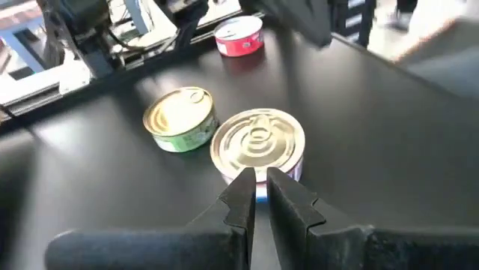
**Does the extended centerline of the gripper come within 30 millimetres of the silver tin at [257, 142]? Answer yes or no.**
Yes.

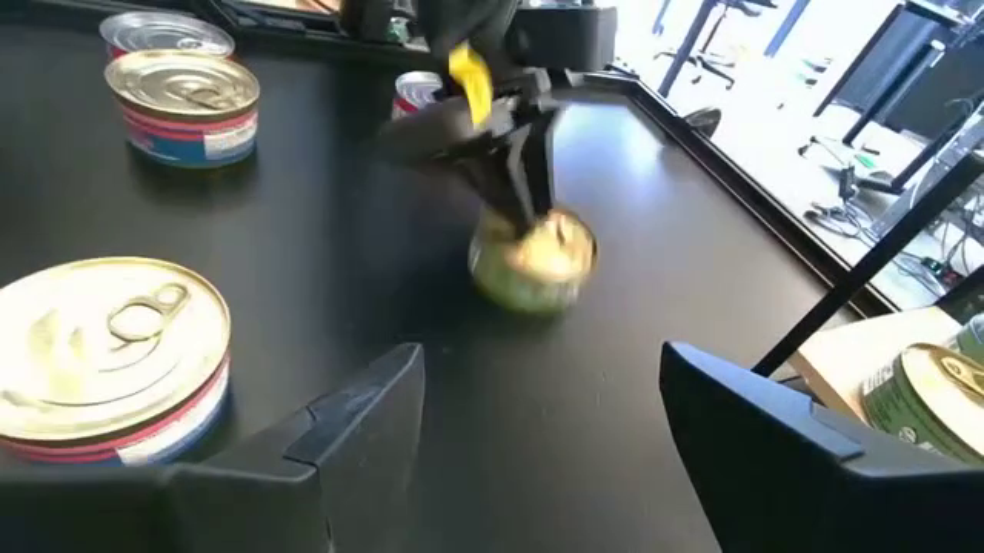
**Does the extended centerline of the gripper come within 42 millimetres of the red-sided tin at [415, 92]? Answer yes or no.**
No.

